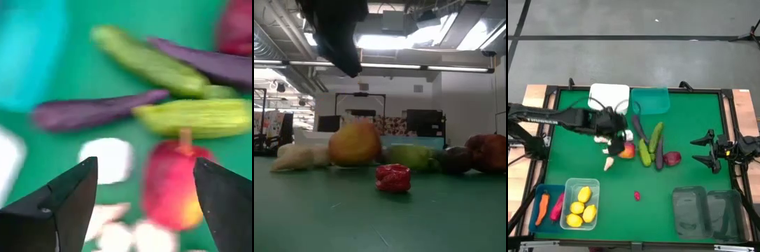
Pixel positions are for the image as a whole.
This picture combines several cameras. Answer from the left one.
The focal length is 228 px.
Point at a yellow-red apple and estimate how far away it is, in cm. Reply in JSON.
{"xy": [173, 183], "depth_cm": 20.7}
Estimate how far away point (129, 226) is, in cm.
26.2
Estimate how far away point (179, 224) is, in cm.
20.5
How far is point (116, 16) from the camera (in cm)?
34.3
